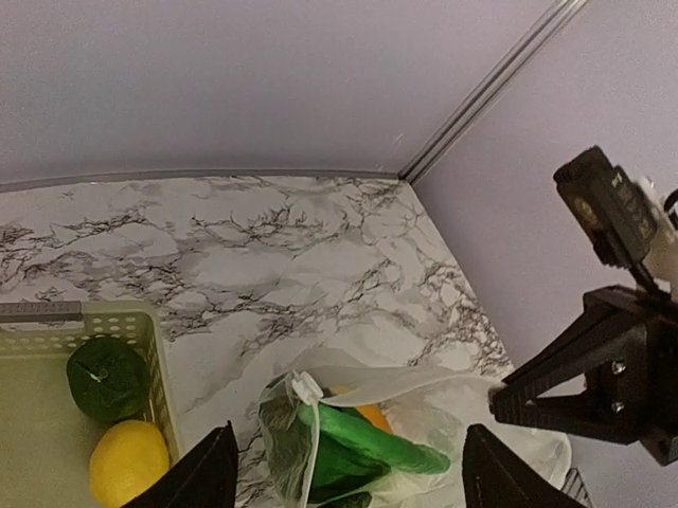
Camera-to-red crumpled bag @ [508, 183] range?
I don't see the red crumpled bag anywhere in the frame.
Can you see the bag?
yep
